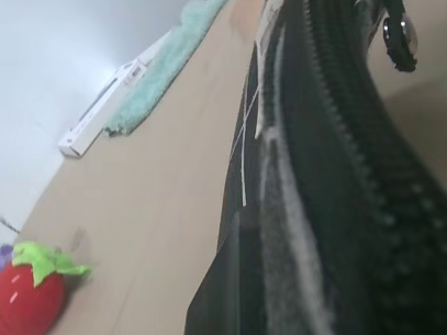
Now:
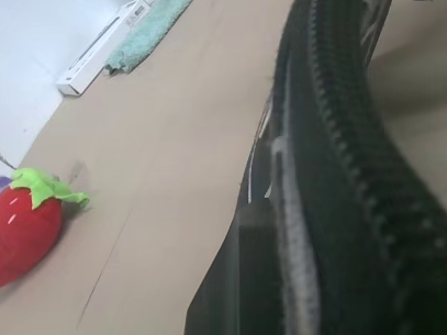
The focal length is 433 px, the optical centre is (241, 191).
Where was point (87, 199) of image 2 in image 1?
[88, 270]
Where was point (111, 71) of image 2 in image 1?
[110, 133]
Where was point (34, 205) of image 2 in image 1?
[36, 283]
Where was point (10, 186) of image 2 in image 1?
[12, 262]
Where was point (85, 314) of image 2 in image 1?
out of view
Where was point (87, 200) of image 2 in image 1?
[88, 271]
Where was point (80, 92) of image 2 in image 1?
[81, 154]
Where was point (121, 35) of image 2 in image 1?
[119, 96]
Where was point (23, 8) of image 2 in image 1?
[24, 74]
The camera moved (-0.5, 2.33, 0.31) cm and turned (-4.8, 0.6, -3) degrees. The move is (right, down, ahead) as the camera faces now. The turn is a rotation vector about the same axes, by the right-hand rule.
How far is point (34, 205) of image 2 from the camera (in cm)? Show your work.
Match in image 1: (36, 283)
Lens distortion: small
Without the rotation = (36, 283) rotated by (4.8, -0.6, 3) degrees = (30, 235)
Disparity in y = 235 - 205 = 30 px
Pixels from centre = 235 - 191 = 44 px
Depth = (focal length · move down - pixels from centre · move ahead) / disparity = (433 · 2.33 - 44 · 0.31) / 30 = (1008.89 - 13.64) / 30 = 995.25 / 30 = 33.2 cm
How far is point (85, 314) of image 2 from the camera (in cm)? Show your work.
Match in image 1: out of view, so can't triangulate
Estimated depth ≈ 26.0 cm
